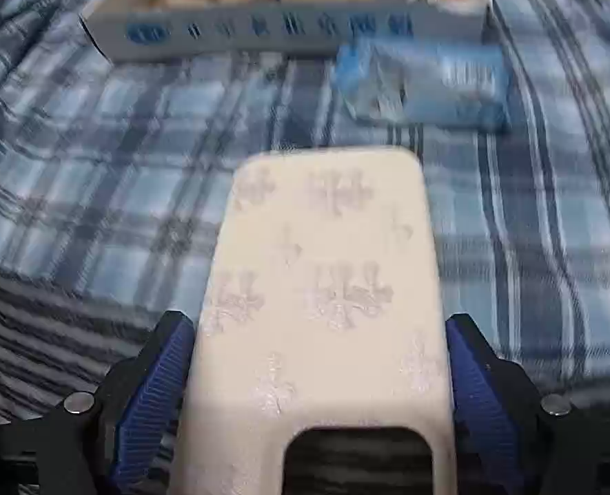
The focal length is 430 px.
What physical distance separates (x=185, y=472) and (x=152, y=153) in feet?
0.516

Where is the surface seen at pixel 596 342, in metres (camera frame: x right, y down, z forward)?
(0.107, 0.038, 0.127)

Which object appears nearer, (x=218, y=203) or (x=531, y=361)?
(x=531, y=361)

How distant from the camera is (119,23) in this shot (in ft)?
0.690

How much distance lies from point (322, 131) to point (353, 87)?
0.086ft

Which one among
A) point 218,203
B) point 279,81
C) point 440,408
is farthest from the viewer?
point 279,81

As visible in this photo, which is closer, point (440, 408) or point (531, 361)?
point (440, 408)

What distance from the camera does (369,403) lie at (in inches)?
4.05

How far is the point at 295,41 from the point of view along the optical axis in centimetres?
20.7

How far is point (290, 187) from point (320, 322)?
5.1 centimetres

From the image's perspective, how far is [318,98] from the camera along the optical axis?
0.660 feet

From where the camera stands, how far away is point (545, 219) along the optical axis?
0.509 ft

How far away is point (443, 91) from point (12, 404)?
8.54 inches

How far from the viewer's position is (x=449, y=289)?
5.89 inches

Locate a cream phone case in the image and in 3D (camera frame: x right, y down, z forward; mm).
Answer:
(315, 354), at (3, 29, 112)

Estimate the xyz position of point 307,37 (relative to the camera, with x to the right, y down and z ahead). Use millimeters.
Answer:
(1, -109, 202)

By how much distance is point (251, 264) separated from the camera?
0.425 ft

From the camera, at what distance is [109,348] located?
0.131 m
